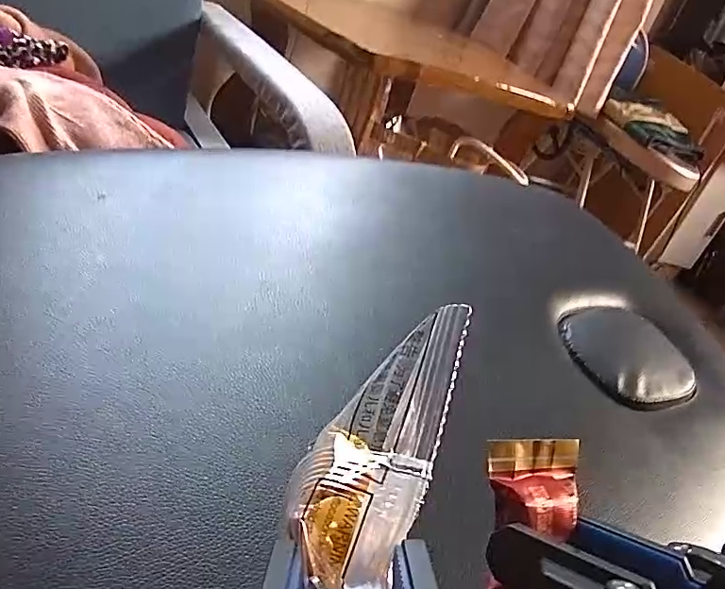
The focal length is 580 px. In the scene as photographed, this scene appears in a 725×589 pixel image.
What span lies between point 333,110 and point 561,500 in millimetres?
564

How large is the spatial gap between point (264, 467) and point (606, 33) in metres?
1.489

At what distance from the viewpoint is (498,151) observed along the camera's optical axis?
118.6cm

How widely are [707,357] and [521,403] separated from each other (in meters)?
0.303

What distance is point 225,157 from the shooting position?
0.457 meters

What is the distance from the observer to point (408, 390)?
137 millimetres

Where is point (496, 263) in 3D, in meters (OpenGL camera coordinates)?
(0.108, 0.027, -0.466)

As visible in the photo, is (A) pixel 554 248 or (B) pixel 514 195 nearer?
(A) pixel 554 248

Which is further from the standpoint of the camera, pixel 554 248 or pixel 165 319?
pixel 554 248

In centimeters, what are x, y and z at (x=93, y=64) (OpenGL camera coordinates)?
(-39.4, 36.5, -76.6)

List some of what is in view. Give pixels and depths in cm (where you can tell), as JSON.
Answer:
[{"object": "clear bag", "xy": [375, 462]}, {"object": "black table", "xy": [134, 311], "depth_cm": 29.0}]

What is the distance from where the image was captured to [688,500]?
0.325 meters

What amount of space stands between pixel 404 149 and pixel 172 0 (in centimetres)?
48.4

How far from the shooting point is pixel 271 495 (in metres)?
0.232

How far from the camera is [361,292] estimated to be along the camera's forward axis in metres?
0.369

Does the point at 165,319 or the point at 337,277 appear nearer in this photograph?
the point at 165,319

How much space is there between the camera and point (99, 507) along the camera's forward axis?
199 mm

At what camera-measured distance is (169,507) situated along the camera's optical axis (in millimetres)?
211
